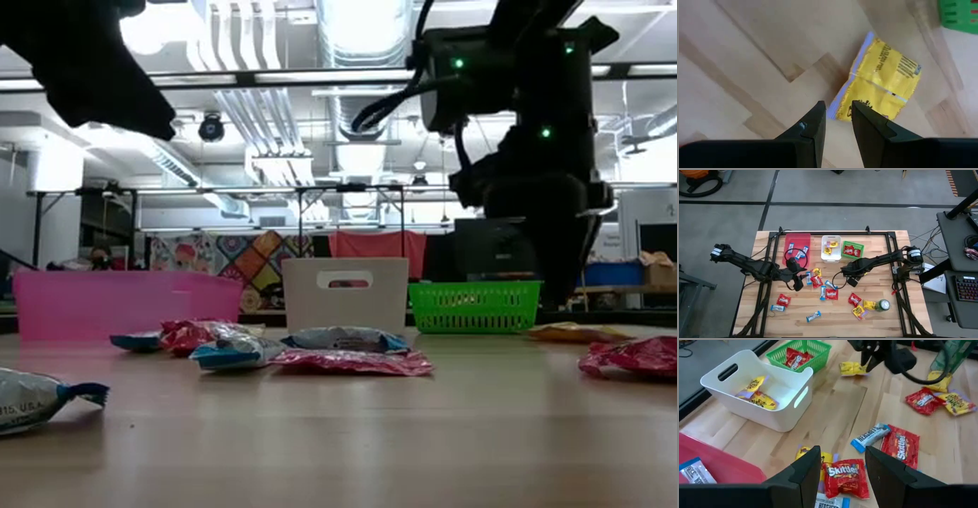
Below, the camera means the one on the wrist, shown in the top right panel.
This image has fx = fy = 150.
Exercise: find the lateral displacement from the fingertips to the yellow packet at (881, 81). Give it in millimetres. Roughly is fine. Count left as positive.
-38
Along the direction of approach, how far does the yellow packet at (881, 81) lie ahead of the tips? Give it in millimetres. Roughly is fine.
33
